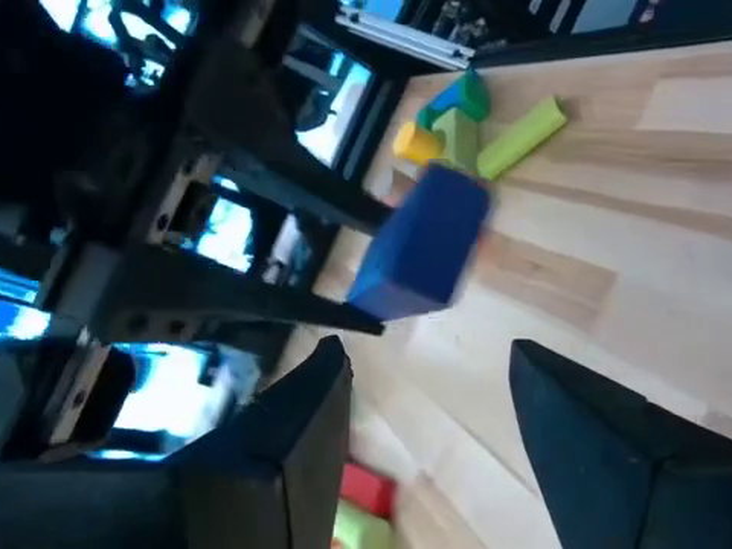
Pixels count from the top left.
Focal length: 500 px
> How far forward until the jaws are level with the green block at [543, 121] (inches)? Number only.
10.7
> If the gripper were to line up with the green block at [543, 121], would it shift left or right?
right
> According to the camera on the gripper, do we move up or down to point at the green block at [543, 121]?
up
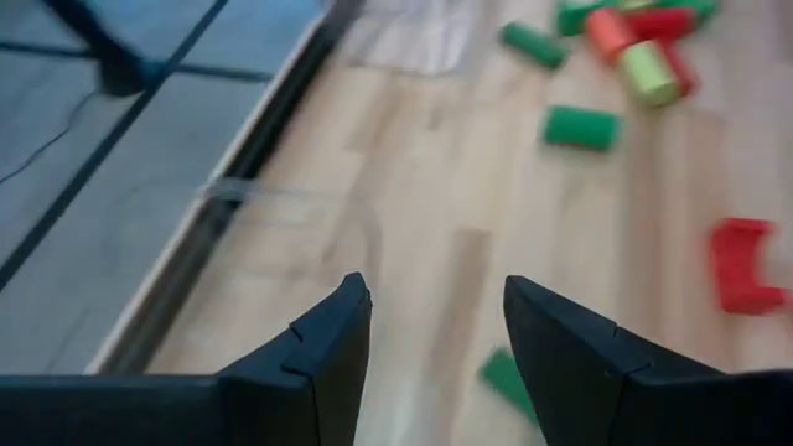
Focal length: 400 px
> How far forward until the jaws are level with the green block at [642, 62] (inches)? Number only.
12.2
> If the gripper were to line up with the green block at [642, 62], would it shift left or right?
right
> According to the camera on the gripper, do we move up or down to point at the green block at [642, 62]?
up
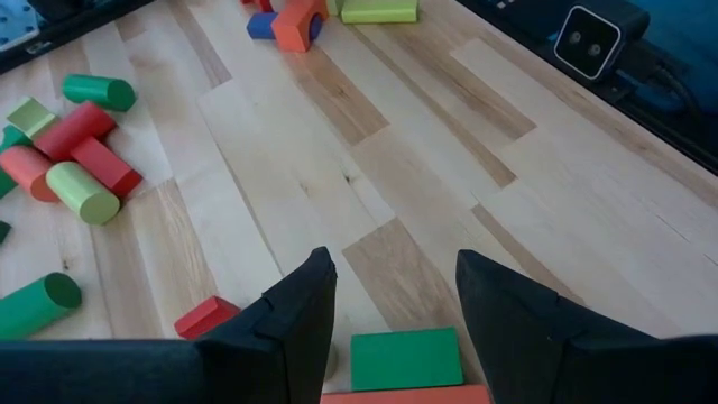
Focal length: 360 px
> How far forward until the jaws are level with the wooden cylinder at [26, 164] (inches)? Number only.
8.1
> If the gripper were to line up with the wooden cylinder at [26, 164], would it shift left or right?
left
